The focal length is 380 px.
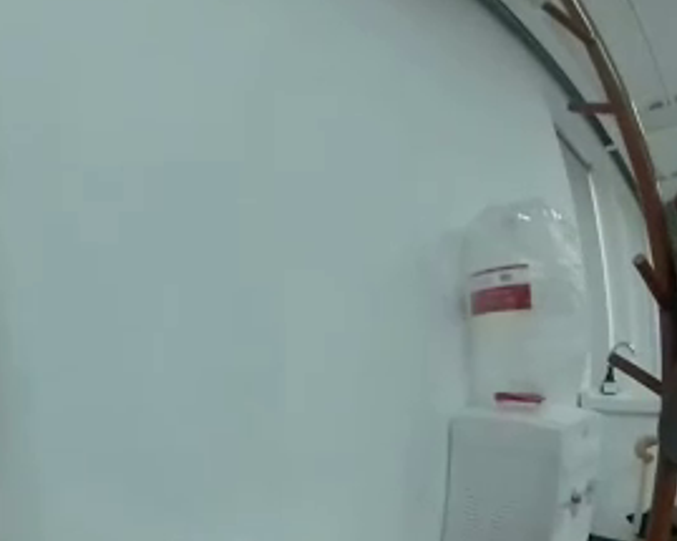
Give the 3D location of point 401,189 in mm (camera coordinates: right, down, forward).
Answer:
(151, -190, 958)

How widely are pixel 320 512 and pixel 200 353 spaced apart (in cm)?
38.1

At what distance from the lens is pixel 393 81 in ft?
3.52

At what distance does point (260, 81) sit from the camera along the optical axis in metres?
0.75

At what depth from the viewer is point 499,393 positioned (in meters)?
0.90

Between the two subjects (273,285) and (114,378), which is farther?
(273,285)

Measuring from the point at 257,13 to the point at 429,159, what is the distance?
551 mm

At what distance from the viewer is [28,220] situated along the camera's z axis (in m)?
0.41

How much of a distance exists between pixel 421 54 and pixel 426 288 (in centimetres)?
78.3

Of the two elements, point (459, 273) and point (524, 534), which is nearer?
point (524, 534)

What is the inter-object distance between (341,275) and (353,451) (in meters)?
0.34

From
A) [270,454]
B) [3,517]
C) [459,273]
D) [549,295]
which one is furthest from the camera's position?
[459,273]

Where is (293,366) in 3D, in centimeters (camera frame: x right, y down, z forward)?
(-7.3, 16.2, 64.2)

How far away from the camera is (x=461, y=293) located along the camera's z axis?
3.431ft

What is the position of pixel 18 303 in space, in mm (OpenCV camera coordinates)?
(-403, 23, 375)

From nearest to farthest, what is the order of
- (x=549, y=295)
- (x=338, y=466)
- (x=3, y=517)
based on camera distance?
(x=3, y=517), (x=338, y=466), (x=549, y=295)

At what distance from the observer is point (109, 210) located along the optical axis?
49.1cm

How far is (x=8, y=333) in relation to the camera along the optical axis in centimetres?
35.7

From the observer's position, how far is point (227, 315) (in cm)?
57.9

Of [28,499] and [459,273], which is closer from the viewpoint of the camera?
[28,499]

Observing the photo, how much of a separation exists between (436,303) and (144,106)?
0.75 m

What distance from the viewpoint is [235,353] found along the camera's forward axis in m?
0.57

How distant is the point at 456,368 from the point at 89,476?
2.843 ft
